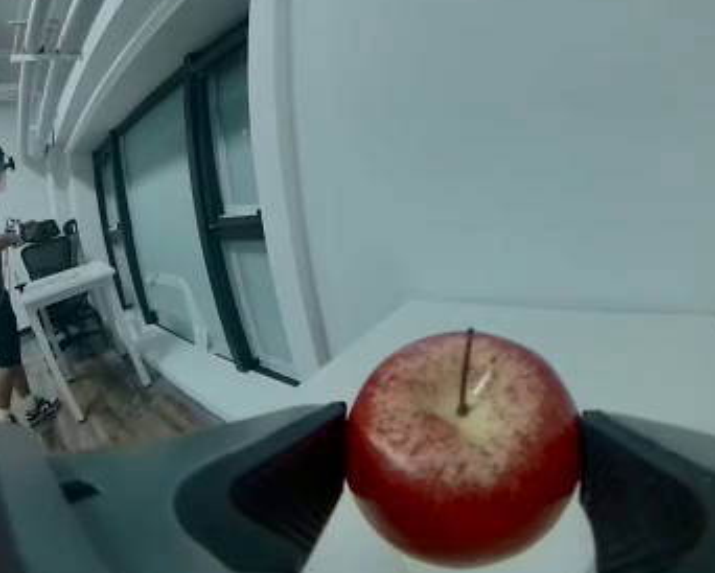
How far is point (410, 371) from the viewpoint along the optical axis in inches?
3.29

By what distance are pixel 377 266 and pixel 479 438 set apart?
2.221 feet

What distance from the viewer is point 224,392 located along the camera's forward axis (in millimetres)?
1747

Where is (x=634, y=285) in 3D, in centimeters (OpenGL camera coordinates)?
(46.7, -0.9, -40.3)

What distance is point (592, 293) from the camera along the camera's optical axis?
456mm

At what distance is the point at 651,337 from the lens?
13.44 inches

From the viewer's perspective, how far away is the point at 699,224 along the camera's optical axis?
300 mm

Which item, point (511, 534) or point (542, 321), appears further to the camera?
point (542, 321)

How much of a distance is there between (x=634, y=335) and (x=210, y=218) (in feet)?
5.799

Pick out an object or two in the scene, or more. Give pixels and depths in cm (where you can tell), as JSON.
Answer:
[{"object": "desk", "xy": [70, 283]}, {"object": "red apple", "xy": [460, 446], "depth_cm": 6.6}]

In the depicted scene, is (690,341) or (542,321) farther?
(542,321)

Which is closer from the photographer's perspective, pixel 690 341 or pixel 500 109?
pixel 690 341

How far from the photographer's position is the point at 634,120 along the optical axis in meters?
0.319

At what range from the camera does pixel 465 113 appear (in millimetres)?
495

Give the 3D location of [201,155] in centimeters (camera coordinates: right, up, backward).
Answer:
(-80.3, 61.7, -152.2)

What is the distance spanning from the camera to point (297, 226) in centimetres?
83.9

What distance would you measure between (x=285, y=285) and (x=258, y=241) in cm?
69.5

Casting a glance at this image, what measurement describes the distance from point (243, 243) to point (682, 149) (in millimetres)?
1679
